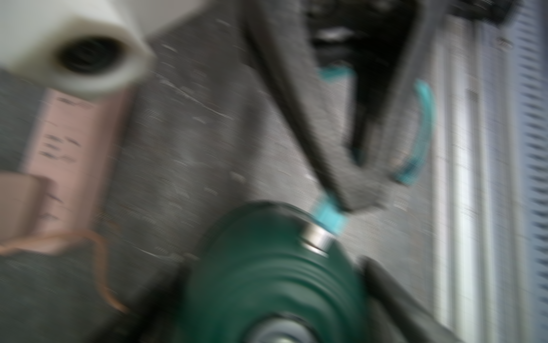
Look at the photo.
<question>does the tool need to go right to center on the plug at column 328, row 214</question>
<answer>Yes.</answer>
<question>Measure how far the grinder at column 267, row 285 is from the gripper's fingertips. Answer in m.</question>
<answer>0.033 m.</answer>
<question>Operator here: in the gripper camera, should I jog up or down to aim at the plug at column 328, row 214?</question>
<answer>Up.</answer>
